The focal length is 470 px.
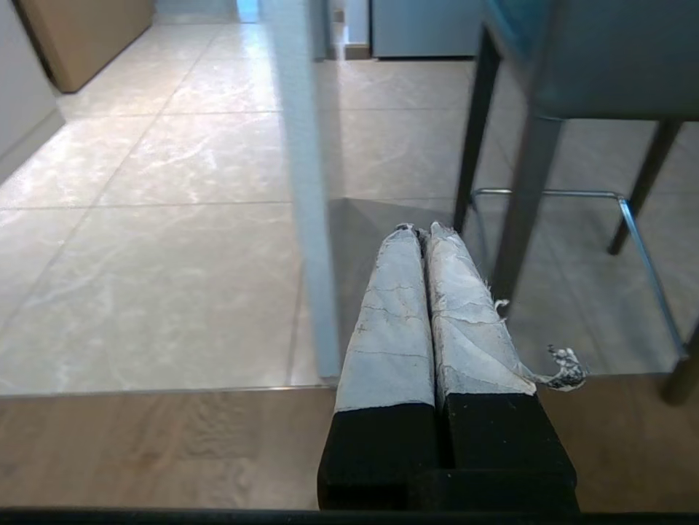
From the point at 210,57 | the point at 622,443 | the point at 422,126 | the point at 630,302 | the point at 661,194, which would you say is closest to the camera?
the point at 622,443

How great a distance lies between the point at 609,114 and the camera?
0.48m

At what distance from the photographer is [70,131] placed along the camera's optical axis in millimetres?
1657

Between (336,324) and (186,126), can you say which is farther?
(186,126)

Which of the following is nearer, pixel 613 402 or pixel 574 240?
pixel 613 402

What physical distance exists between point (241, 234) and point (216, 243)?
0.210ft

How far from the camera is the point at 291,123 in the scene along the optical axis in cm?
54.2

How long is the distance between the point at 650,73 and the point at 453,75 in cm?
164.5

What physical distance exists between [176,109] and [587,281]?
4.975 feet

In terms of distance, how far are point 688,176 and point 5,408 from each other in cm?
175.4

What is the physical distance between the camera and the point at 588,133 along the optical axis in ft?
5.08

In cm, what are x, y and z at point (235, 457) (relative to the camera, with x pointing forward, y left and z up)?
(76.4, 18.2, -31.5)

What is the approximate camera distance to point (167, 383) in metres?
0.87

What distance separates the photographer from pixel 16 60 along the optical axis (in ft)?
4.88

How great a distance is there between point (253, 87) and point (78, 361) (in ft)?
4.40

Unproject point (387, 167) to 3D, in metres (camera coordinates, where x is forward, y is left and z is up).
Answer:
(1.421, -0.119, 0.287)

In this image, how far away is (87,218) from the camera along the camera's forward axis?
4.154ft

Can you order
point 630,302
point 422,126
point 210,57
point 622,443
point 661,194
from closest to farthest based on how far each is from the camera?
point 622,443, point 630,302, point 661,194, point 422,126, point 210,57

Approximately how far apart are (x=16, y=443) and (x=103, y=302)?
0.32 m

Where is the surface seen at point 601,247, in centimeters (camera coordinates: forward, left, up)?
(110.9, -61.6, 3.7)

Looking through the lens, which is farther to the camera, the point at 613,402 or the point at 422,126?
the point at 422,126

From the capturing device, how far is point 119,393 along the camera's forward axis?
863 mm

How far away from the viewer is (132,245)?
1176mm
